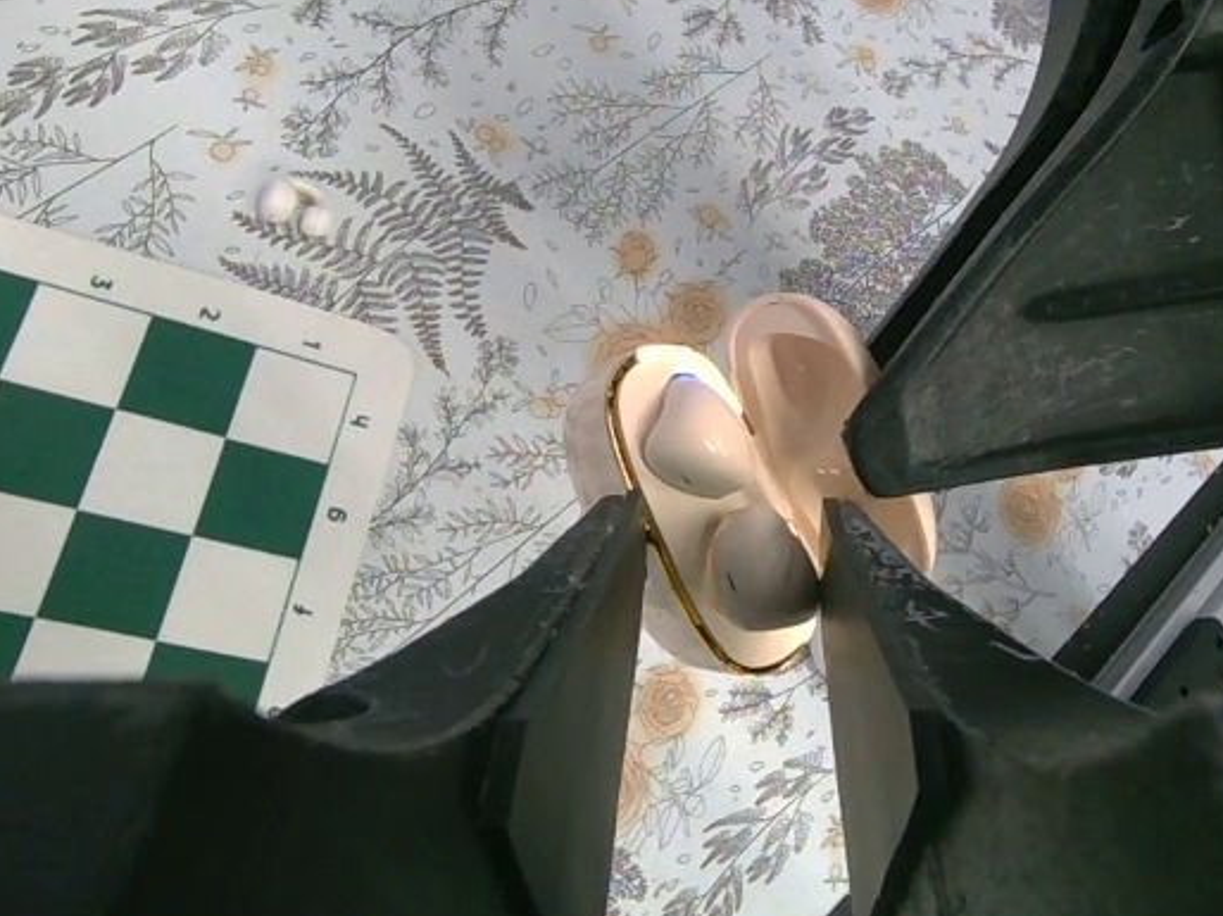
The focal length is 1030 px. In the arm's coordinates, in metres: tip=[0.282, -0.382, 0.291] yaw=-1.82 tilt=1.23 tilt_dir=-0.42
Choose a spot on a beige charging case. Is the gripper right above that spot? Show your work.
Beige charging case: at (615, 405)
Going straight down, the gripper lands at: (727, 520)
Offset right in the image ≈ -0.017 m
Offset up in the image ≈ 0.015 m
Image right, in the arm's axes = (cos(yaw), sin(yaw)) = (cos(-1.82), sin(-1.82)) = (-0.247, -0.969)
Image up, in the arm's axes = (-sin(yaw), cos(yaw)) = (0.969, -0.247)
Move = offset right × image right + offset up × image up = -0.017 × (-0.247, -0.969) + 0.015 × (0.969, -0.247) = (0.019, 0.013) m
New position = tip + move = (0.282, -0.382) + (0.019, 0.013) = (0.301, -0.369) m
Length of the move = √(0.019² + 0.013²) = 0.023 m
Lined up (within 0.02 m)? 0.023 ≥ 0.02, so no
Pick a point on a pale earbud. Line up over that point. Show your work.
Pale earbud: at (698, 441)
Going straight down, the gripper lands at: (727, 520)
Offset right in the image ≈ -0.007 m
Offset up in the image ≈ 0.010 m
Image right, in the arm's axes = (cos(yaw), sin(yaw)) = (cos(-1.82), sin(-1.82)) = (-0.247, -0.969)
Image up, in the arm's axes = (-sin(yaw), cos(yaw)) = (0.969, -0.247)
Move = offset right × image right + offset up × image up = -0.007 × (-0.247, -0.969) + 0.010 × (0.969, -0.247) = (0.011, 0.004) m
New position = tip + move = (0.282, -0.382) + (0.011, 0.004) = (0.293, -0.378) m
Length of the move = √(0.011² + 0.004²) = 0.012 m
Lined up to begin with (within 0.02 m)? 0.012 < 0.02, so yes
